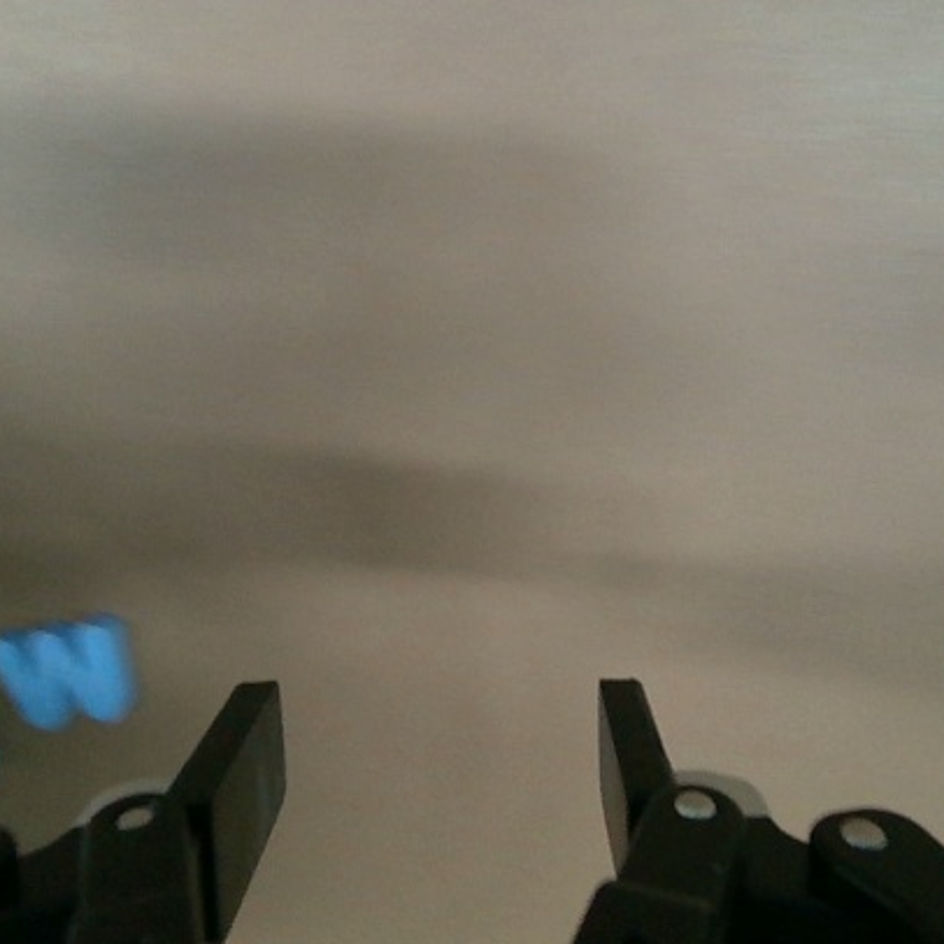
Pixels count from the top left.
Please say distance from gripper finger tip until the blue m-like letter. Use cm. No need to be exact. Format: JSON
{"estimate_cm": 15}

